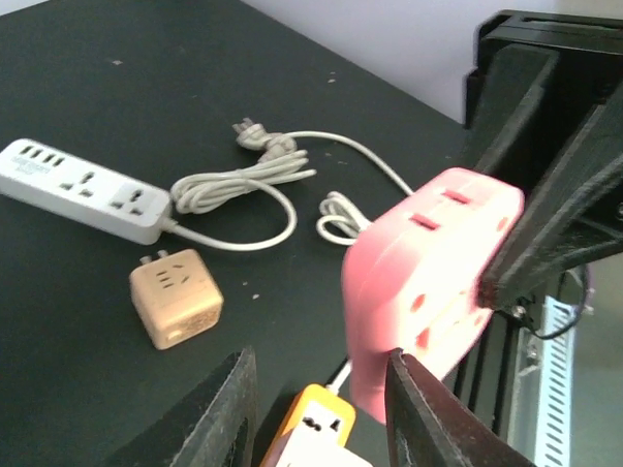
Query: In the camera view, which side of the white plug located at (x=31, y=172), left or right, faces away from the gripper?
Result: left
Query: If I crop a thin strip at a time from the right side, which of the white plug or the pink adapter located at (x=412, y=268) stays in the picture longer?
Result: the white plug
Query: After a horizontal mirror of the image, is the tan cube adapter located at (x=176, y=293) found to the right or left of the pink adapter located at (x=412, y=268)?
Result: right
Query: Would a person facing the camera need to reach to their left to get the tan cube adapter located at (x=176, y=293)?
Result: no
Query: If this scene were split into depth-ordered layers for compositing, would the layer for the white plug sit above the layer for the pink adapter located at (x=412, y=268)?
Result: no
